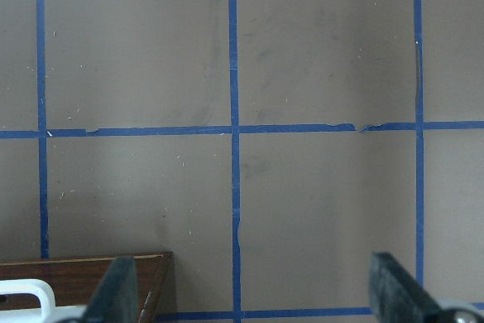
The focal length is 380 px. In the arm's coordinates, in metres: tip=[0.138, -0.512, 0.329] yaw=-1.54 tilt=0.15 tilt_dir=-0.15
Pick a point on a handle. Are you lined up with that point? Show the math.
Handle: at (38, 287)
Where the gripper would land: (226, 183)
Gap right in the picture ~ -0.182 m
Gap up in the picture ~ -0.080 m
Picture right, in the arm's axes = (cos(yaw), sin(yaw)) = (cos(-1.54), sin(-1.54)) = (0.031, -1.000)
Picture up, in the arm's axes = (-sin(yaw), cos(yaw)) = (1.000, 0.031)
Move = gap right * picture right + gap up * picture up = -0.182 * (0.031, -1.000) + (-0.080) * (1.000, 0.031) = (-0.086, 0.180) m
Goal = tip + move = (0.138, -0.512) + (-0.086, 0.180) = (0.052, -0.332) m
Distance to move = sqrt((-0.086)**2 + 0.180**2) = 0.199 m
Lined up (within 0.02 m)? 0.199 >= 0.02, so no
